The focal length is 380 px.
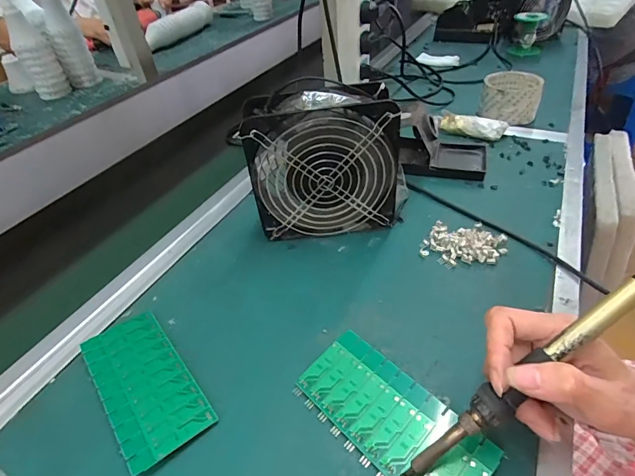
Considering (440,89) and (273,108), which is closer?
(273,108)

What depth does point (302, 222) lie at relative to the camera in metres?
0.417

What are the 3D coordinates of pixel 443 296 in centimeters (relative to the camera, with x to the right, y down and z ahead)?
(12.0, 5.5, 36.1)

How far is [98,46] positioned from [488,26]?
3.608ft

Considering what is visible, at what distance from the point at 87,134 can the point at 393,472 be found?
21.16 inches

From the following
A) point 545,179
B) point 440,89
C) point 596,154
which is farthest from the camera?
point 596,154

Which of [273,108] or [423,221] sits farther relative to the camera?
[423,221]

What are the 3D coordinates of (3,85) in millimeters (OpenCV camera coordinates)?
(-773, -375, 932)

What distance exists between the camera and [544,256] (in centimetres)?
38.0

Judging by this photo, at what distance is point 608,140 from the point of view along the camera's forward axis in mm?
965

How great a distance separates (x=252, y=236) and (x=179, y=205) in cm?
14.3

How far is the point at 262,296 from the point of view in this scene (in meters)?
0.381

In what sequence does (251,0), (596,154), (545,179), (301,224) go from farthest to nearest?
(251,0), (596,154), (545,179), (301,224)

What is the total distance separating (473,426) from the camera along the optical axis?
227mm

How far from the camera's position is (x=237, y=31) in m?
1.247

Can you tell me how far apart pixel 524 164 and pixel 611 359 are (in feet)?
1.148

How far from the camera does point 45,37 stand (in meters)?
0.839

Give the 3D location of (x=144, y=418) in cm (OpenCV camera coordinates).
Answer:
(-13.0, 13.6, 28.4)

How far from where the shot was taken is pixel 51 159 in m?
0.497

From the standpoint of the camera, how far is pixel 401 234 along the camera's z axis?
0.428m

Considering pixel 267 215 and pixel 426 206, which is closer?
pixel 267 215

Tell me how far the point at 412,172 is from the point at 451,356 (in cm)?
27.0

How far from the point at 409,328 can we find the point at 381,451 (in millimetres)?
110
